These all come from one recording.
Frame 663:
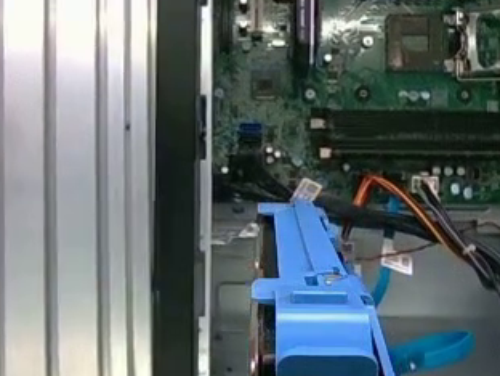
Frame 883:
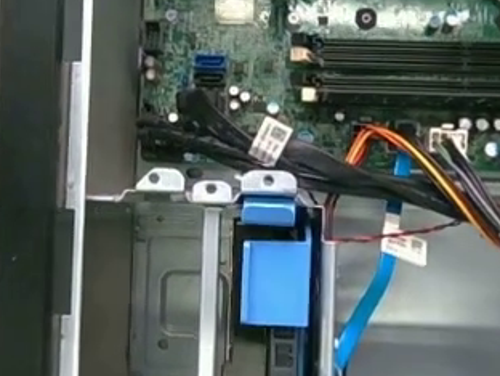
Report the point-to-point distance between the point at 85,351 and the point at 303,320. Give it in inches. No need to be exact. 4 in
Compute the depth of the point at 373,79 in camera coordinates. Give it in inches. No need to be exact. 13 in
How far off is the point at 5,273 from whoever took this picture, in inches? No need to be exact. 7 in
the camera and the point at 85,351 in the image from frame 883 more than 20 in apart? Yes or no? no
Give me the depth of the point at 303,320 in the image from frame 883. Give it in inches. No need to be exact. 8 in
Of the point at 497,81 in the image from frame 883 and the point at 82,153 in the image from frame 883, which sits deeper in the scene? the point at 497,81 in the image from frame 883
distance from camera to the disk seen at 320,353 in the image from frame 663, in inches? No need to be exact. 4 in
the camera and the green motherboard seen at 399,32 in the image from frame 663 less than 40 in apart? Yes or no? yes
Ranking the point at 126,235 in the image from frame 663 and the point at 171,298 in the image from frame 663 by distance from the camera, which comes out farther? the point at 126,235 in the image from frame 663
